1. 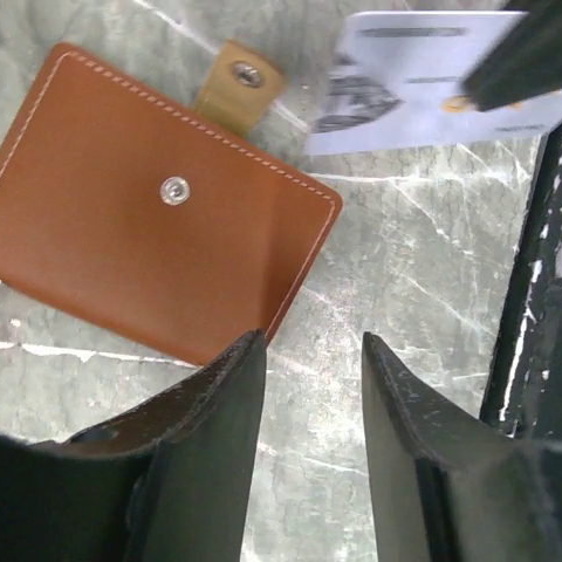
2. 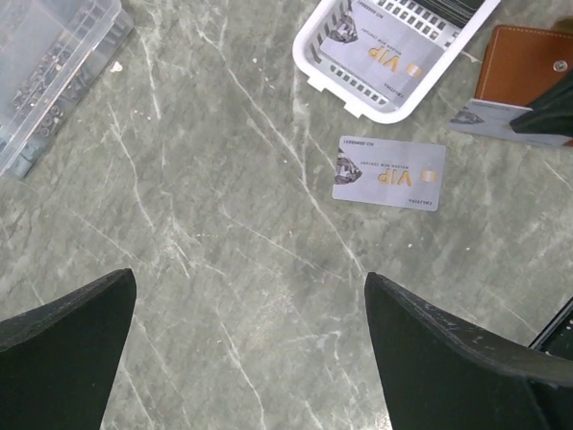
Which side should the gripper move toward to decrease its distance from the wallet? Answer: right
